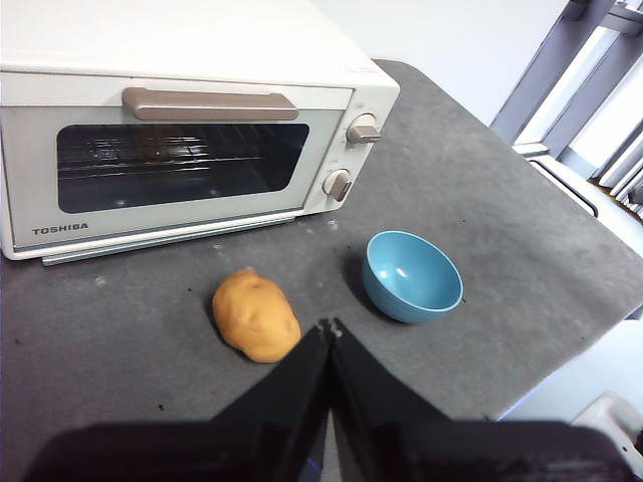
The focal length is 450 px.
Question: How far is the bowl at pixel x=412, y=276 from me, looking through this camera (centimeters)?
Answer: 56.0 cm from the camera.

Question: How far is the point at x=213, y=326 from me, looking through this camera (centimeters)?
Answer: 43.3 cm from the camera.

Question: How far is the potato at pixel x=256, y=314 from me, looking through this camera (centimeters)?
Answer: 39.6 cm from the camera.

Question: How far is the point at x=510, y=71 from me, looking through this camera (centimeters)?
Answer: 152.6 cm from the camera.

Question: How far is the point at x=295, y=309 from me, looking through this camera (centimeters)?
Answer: 48.4 cm from the camera.

